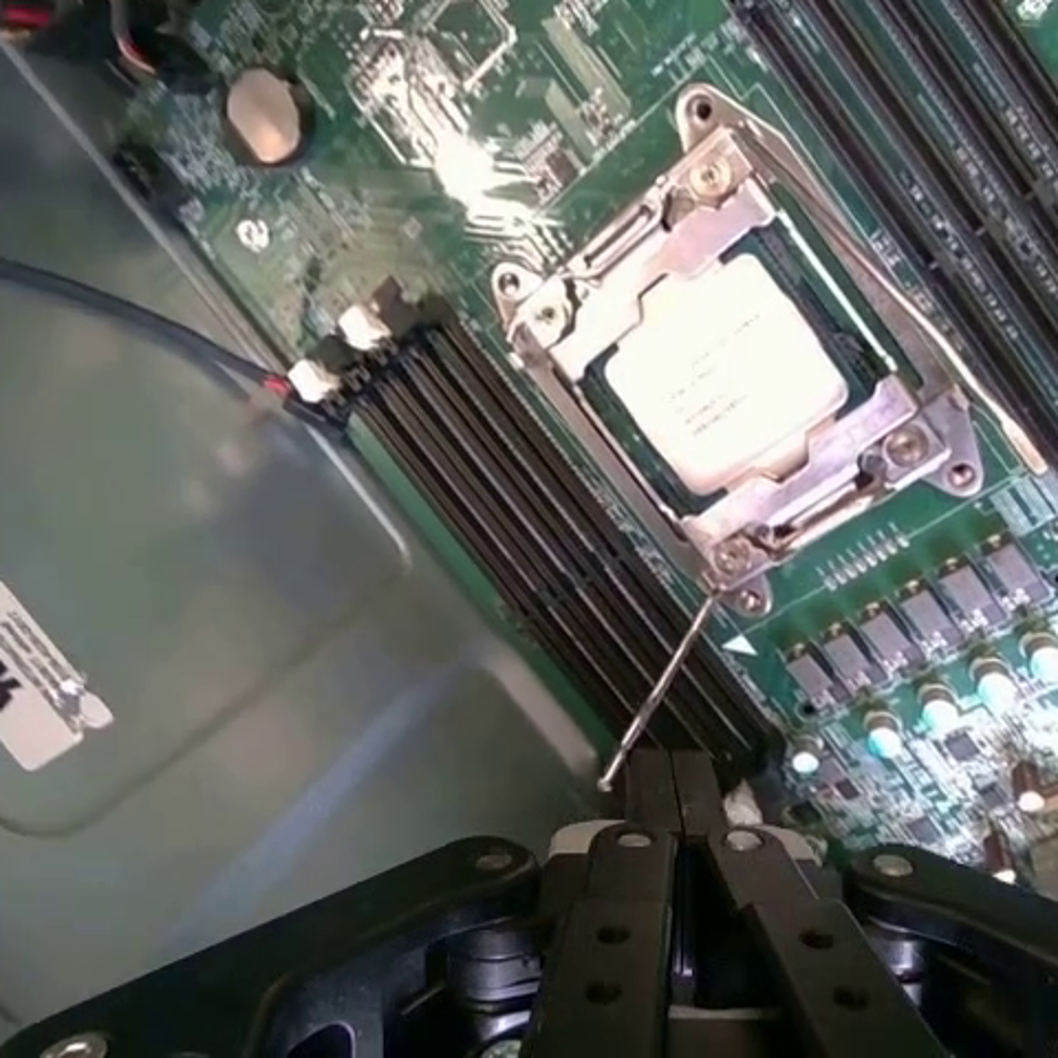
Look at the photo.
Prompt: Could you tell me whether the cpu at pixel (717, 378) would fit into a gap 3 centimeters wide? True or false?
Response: false

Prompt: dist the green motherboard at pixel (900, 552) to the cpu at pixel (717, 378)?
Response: 5.8 centimeters

